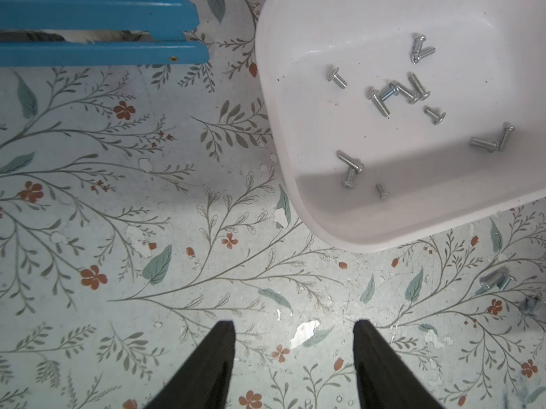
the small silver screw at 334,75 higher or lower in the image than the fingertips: Higher.
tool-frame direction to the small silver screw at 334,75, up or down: Up.
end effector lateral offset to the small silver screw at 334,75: 3.0 cm right.
